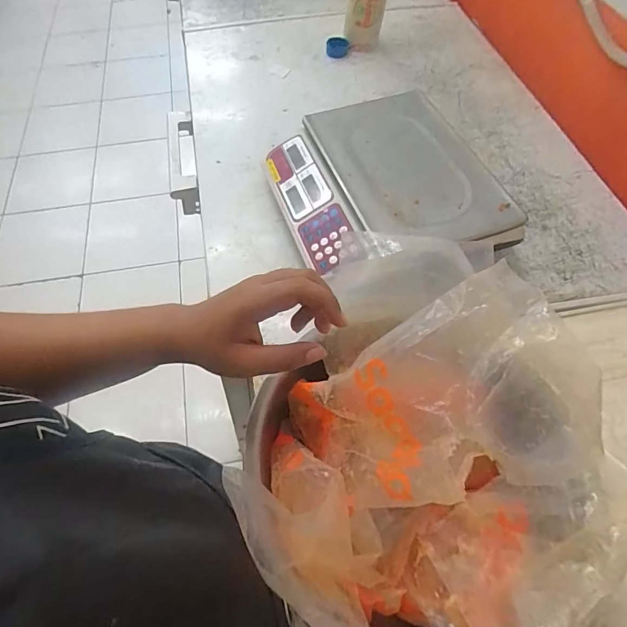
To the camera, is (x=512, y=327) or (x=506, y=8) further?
(x=506, y=8)

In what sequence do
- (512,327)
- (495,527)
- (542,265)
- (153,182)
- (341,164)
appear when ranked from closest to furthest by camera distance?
(512,327) < (495,527) < (341,164) < (542,265) < (153,182)

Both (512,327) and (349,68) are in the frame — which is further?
(349,68)

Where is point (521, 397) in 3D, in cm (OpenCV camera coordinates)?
(17.6, 6.9, 39.5)

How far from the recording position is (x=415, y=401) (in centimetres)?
40.4

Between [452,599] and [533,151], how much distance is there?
785mm

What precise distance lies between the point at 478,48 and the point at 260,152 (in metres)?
0.66

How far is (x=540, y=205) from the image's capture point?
0.80 metres

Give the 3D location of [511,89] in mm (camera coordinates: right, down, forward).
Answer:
(443, -511, 956)

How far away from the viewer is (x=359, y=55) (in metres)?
0.97

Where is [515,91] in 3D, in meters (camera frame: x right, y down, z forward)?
(0.447, -0.501, 0.949)

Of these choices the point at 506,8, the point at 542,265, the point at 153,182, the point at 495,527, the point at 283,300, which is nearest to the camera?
the point at 283,300

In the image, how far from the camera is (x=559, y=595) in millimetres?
402

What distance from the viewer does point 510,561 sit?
43.7 cm

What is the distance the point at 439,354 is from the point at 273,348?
164mm

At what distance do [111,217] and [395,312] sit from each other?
188.3 cm

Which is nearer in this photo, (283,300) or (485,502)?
(283,300)

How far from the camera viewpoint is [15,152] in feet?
6.64

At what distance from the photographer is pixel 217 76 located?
93.9cm

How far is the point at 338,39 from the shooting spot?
978mm

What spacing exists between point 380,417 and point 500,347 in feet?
0.41

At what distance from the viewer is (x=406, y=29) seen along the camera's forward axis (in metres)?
1.07

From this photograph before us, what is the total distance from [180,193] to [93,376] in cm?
49.2
